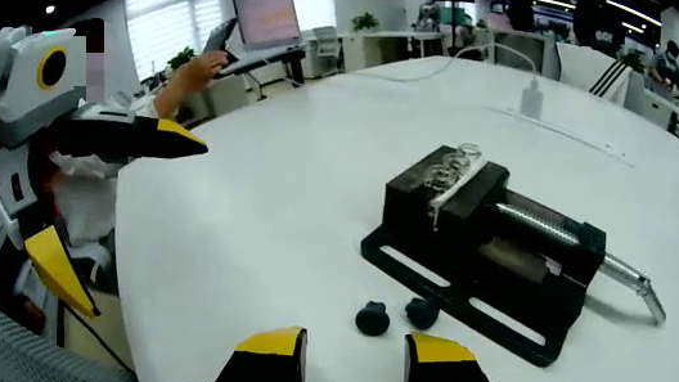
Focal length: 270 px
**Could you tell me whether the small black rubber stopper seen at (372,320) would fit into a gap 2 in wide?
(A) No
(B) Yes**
(B)

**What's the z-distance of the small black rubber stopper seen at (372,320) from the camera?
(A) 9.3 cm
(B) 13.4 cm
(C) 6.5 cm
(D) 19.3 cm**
(B)

